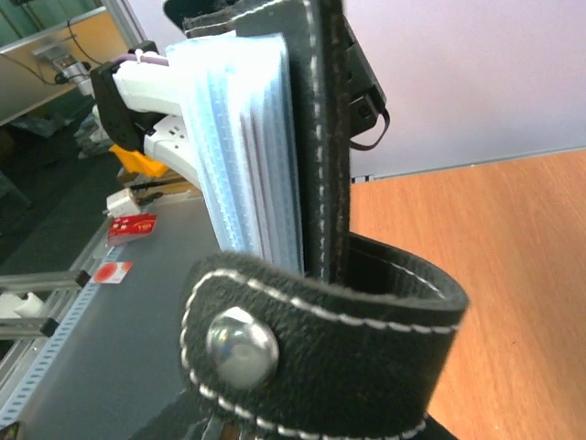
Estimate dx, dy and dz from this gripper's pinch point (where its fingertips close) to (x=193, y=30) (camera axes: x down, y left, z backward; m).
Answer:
(-0.137, 0.054, -0.103)

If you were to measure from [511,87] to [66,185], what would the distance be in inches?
145.09

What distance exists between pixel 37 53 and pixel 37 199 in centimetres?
318.5

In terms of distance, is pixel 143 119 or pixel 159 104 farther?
pixel 143 119

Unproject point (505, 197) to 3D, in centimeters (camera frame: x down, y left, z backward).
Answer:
(-3.3, -36.0, -59.6)

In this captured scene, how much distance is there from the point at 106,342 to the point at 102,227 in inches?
14.72

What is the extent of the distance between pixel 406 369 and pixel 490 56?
0.712m

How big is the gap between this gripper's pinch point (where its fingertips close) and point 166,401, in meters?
0.494

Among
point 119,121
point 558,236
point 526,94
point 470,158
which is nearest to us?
point 119,121

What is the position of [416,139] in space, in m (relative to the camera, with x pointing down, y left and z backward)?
(-0.160, -0.259, -0.740)

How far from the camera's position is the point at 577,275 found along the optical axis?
463 millimetres

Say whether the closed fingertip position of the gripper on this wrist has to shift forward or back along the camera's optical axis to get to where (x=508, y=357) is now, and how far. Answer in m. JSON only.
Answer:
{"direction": "forward", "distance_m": 0.322}

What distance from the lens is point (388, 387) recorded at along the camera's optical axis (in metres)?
0.056

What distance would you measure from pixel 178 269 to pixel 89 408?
0.260 m

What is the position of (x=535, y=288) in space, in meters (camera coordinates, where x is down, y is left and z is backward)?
(0.093, -0.321, -0.467)

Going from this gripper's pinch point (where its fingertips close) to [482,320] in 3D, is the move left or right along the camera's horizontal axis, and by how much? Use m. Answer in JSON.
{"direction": "right", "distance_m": 0.245}

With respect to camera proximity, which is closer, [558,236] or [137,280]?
[558,236]

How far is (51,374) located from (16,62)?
0.602m

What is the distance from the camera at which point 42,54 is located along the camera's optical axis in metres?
0.740

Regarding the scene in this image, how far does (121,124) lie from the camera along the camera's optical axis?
1.543ft

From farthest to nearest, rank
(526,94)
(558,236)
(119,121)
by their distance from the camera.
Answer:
(526,94), (558,236), (119,121)

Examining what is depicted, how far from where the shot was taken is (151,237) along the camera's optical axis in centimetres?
80.2

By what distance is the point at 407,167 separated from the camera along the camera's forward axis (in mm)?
785

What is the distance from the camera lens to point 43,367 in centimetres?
61.4

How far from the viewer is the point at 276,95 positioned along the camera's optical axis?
2.60 inches

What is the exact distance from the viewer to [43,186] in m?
3.505

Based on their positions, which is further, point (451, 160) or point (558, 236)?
point (451, 160)
